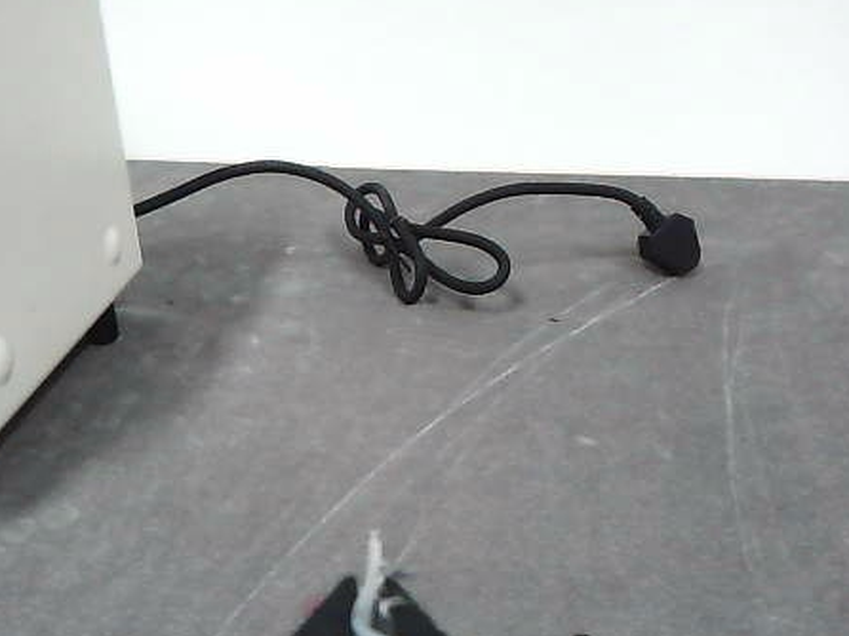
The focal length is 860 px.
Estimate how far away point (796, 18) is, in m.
0.627
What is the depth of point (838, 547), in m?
0.321
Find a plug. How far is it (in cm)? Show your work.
Position in the image: (671, 244)
Endpoints: (669, 216), (669, 273)
Size in the image = 273 − 216 = 57 px
Actual size ≈ 3.5 cm
Distance = focal length × actual size ÷ size in the image = 860 × 3.5 ÷ 57 = 52.8 cm
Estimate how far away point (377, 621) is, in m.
0.109
